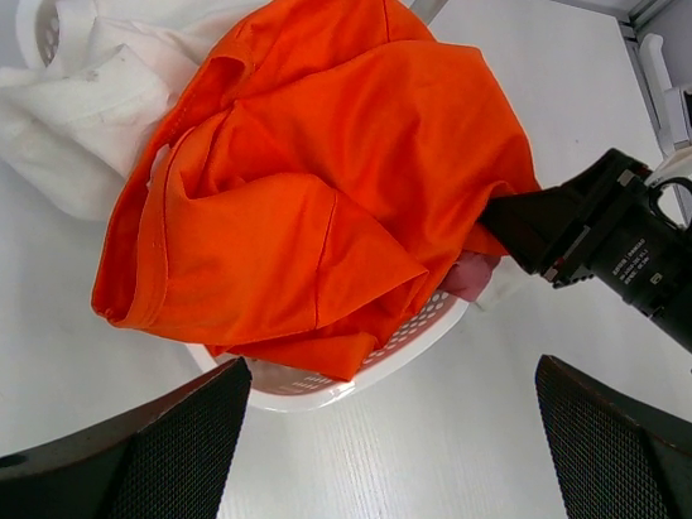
Input: Distance from the end of the fingers to the white basket seen at (280, 388), please. Answer in cm. No need to be exact. Just the number.
Output: 20
Input: Looking at the image, how far left or right of the fingertips is the pink garment seen at (469, 277) (cm)? No need to be exact. Just the number. Count right as positive.
Output: 6
Input: Is the white garment seen at (72, 123) left or right of the robot hand?
Output: left
Input: How much further along its pointing direction must the tool tip go to reach the level of the pink garment seen at (469, 277) (cm)? No need to be exact. Just the number.
Output: 18
